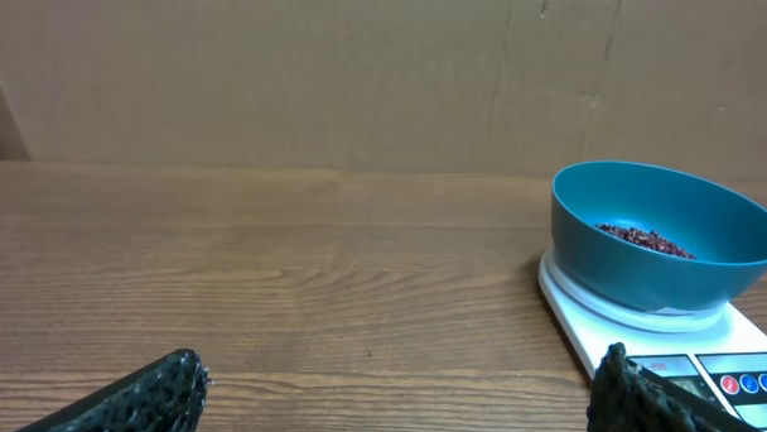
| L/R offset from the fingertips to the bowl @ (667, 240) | 9.8 in to the right. |
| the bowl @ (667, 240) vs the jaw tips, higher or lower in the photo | Higher. |
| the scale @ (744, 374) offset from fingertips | 9.4 in to the right, 5.7 in down, 5.6 in forward. |
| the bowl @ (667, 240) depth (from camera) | 15.2 in. |
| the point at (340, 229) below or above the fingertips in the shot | Above. |
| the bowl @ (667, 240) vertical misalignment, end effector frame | 4.2 in down. |
